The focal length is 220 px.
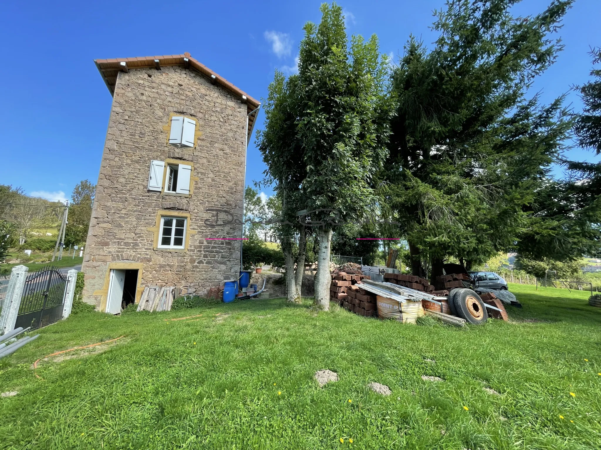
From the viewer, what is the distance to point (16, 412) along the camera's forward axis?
238 centimetres

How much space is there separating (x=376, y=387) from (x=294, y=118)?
27.3 feet

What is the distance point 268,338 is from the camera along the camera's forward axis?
451 cm

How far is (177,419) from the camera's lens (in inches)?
89.4

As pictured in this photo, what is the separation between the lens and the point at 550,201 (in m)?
8.88

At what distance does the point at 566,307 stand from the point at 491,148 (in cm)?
911

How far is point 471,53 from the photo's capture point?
8.91 meters

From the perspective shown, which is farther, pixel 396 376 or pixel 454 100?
pixel 454 100

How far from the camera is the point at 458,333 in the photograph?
17.5ft

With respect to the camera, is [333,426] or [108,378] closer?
[333,426]

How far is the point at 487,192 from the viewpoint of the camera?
349 inches

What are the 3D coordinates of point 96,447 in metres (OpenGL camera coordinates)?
(-1.80, -1.97, -1.97)

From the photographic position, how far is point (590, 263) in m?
27.6

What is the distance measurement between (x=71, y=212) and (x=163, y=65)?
28.4m

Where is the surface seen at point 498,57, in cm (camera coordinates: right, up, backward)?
(799, 676, -898)

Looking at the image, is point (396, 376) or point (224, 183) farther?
point (224, 183)

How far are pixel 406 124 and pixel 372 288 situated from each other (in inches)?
289

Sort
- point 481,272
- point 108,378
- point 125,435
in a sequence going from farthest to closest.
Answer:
point 481,272
point 108,378
point 125,435

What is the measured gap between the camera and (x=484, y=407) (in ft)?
7.97

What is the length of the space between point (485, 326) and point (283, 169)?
317 inches

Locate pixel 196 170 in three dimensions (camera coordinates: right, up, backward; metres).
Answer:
(-5.14, 2.70, -11.00)

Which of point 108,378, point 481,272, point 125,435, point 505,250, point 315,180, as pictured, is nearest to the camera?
point 125,435

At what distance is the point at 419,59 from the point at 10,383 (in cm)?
1501
